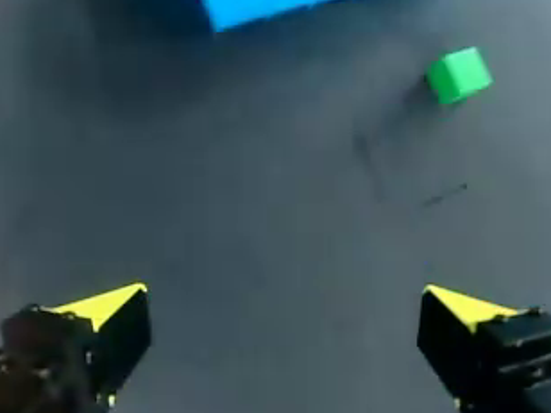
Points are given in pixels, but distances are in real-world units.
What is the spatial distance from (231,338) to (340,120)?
0.531 ft

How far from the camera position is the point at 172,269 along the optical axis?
0.236 metres

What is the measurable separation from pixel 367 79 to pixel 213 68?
0.108 meters

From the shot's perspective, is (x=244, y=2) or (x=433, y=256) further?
(x=433, y=256)

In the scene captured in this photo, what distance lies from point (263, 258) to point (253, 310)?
0.115ft

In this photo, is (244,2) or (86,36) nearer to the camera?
(244,2)

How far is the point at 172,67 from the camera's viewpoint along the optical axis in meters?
0.242

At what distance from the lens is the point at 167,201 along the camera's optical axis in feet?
0.782

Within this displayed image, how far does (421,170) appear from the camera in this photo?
0.246 m

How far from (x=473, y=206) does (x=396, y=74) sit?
0.112 metres

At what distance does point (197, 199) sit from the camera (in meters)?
0.239

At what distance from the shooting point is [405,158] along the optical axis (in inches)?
9.68

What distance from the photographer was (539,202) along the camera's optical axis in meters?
0.250

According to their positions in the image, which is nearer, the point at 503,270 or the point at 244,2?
the point at 244,2

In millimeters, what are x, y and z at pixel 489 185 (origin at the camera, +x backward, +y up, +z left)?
(-248, 12, -159)

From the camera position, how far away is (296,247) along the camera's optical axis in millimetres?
241

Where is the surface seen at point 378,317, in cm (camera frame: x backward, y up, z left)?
(-24.3, -7.7, -6.9)

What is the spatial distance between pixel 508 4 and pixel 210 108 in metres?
0.279

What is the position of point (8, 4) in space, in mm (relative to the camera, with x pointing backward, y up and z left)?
(-238, 170, 244)

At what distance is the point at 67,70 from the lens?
23.9 centimetres

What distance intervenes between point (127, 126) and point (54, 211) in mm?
82
